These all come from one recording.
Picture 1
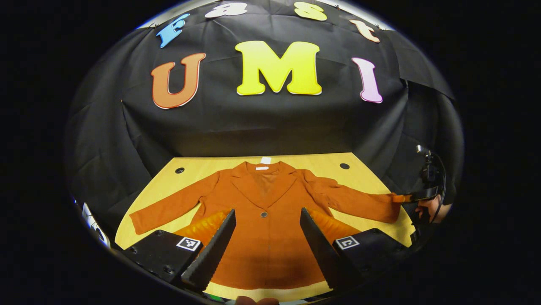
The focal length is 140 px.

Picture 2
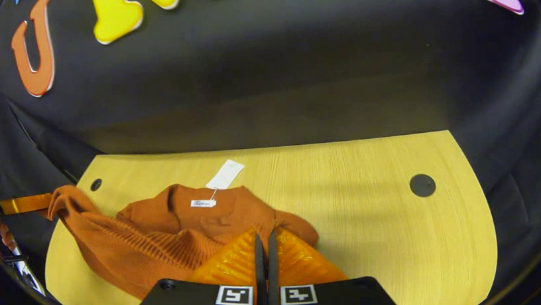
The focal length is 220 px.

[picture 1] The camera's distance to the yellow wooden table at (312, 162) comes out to 64.2 centimeters.
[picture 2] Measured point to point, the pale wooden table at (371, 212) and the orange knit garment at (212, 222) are 27.7 centimeters apart.
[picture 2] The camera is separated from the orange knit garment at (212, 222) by 35.0 centimeters.
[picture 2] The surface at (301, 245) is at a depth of 11.7 centimeters.
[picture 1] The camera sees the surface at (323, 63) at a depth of 41.9 centimeters.
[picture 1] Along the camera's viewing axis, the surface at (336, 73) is 43.5 centimeters out.
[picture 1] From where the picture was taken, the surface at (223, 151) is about 67.7 centimeters away.
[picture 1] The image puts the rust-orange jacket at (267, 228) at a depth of 31.7 centimeters.
